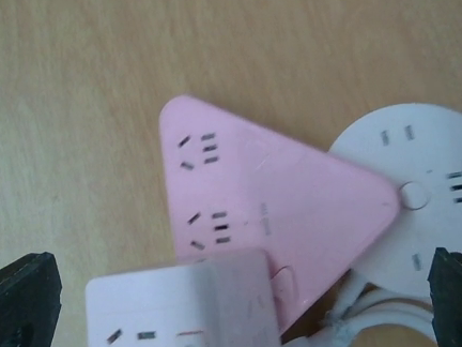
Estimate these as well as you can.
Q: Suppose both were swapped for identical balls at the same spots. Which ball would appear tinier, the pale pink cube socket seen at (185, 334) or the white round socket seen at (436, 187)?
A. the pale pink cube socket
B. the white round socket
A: B
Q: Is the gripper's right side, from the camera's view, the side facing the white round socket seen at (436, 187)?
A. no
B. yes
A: B
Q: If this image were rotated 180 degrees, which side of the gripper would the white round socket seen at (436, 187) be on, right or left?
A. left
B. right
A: A
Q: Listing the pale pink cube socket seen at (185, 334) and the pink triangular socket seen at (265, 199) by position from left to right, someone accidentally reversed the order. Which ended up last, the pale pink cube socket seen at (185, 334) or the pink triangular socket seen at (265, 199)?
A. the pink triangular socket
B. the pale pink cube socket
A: B
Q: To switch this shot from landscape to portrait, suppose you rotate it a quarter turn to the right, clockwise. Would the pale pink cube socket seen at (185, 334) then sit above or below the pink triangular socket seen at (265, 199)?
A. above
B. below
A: A
